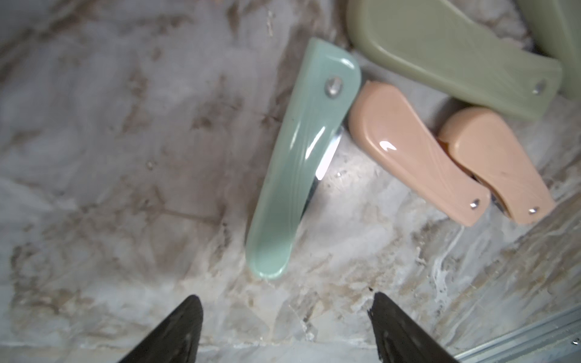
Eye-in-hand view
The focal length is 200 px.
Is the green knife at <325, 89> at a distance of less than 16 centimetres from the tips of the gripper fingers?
Yes.
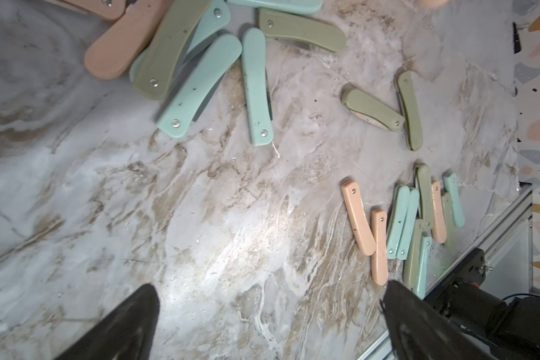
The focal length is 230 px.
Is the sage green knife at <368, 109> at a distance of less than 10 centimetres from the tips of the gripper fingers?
No.
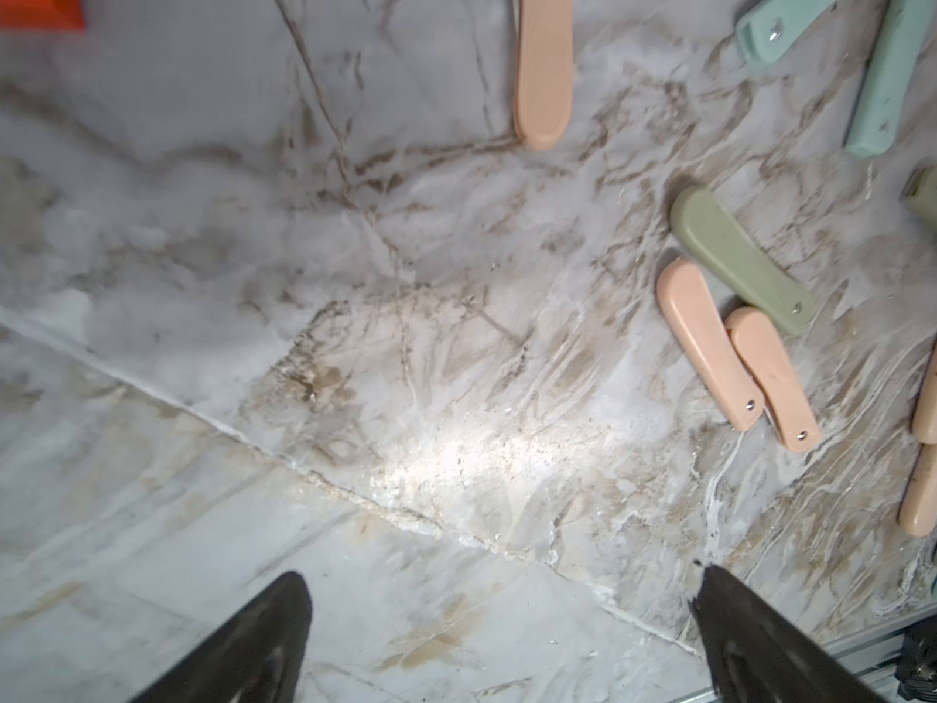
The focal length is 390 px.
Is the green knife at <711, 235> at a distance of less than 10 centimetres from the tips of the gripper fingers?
No.
